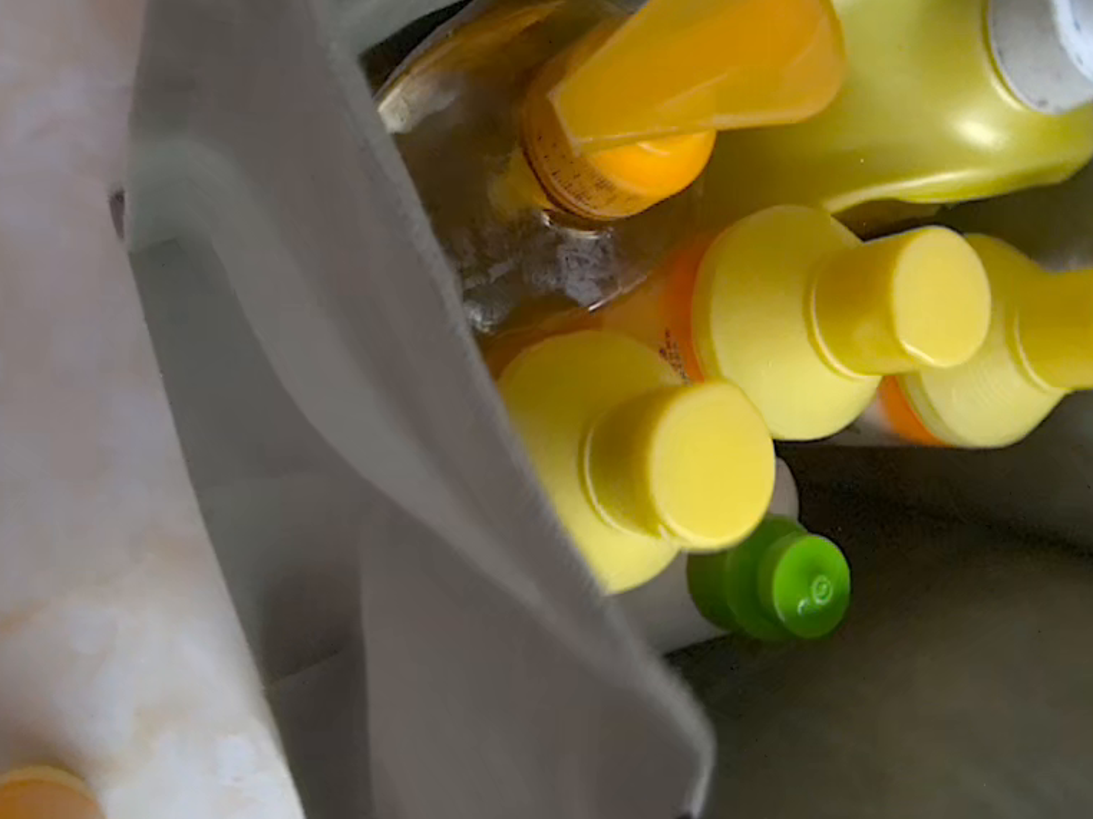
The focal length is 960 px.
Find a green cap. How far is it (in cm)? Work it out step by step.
Position in the image: (772, 587)
Edge pixels: (710, 620), (841, 551)
Size in pixels = sqrt((841 - 710)**2 + (620 - 551)**2) = 148 px
Physical size ~ 3.6 cm
Distance from the camera = focal length * physical size / size in pixels = 960 * 3.6 / 148 = 23.4 cm
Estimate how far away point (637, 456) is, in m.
0.175
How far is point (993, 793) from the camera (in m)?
0.220
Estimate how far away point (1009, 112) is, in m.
0.235
